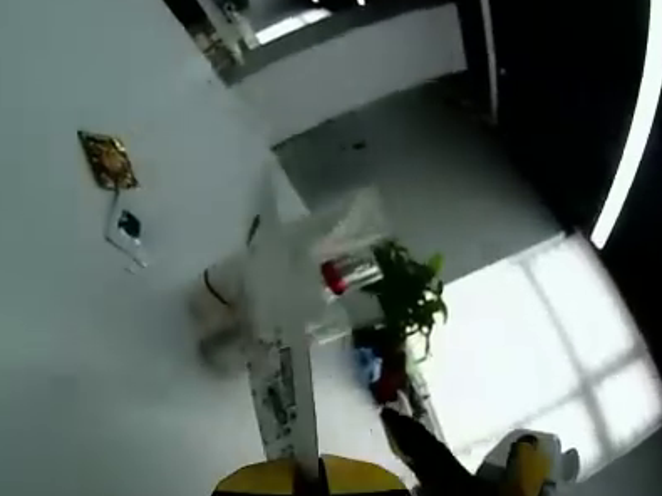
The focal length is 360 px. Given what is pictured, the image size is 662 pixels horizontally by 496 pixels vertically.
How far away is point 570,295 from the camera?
2178mm

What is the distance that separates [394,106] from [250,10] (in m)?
2.861

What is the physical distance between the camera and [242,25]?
406.7 cm

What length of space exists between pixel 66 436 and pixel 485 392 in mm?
2410

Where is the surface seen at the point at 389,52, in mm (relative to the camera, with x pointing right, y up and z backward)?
(494, 1586, -2534)

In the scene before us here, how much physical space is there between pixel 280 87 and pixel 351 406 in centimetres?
250.5

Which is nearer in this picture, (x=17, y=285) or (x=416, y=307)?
(x=17, y=285)

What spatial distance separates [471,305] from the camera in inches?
93.39

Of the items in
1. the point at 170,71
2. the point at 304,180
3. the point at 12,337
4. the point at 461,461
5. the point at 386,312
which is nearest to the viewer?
the point at 12,337

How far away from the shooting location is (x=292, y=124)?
114.11 inches

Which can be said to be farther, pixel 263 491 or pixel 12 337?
pixel 12 337

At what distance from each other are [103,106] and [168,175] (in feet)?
0.383

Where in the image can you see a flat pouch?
(279, 387)

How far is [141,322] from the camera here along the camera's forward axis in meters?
0.222

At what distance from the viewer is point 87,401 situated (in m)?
0.144

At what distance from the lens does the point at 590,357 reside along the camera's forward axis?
1914 millimetres

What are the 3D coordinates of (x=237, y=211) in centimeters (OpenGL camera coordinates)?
(-15.0, 6.1, -56.1)

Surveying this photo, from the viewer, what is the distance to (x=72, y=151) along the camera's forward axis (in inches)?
8.60
